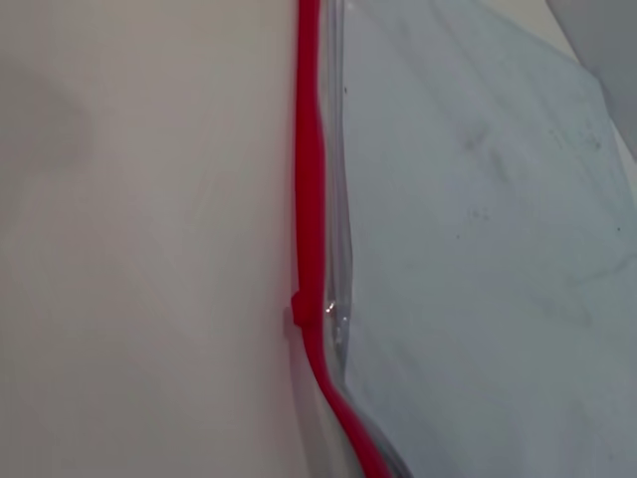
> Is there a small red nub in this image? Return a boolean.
True
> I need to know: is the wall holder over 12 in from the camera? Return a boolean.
I can't answer that: there isn't a wall holder in the photo.
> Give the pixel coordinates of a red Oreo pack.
I don't see a red Oreo pack.
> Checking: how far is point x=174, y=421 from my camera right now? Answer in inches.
Depth: 6.4 in.
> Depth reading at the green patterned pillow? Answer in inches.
I can't answer that: there isn't a green patterned pillow in the photo.
